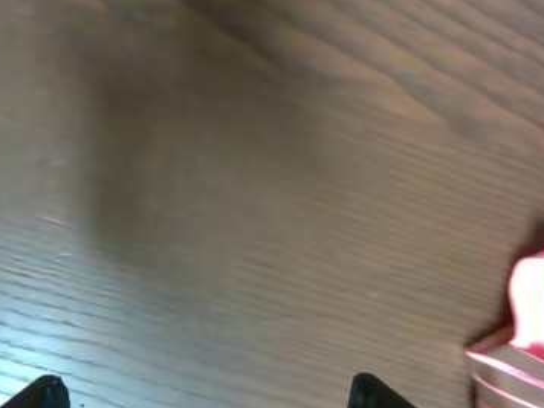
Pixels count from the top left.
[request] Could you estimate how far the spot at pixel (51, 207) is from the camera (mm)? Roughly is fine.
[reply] I'd say 190 millimeters.
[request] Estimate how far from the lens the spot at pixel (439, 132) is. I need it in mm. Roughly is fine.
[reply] Looks like 245 millimeters.
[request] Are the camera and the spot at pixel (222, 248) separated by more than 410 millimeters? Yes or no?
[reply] no
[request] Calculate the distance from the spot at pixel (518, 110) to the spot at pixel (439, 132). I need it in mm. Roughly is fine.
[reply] That's roughly 44 millimeters.
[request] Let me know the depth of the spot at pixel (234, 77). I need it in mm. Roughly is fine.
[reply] The depth is 214 millimeters.
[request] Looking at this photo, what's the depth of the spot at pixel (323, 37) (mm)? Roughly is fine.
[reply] Looks like 226 millimeters.
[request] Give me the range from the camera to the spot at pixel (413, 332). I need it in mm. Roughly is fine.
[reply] That's 243 millimeters.
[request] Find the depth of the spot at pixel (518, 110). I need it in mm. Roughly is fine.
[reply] About 259 millimeters.
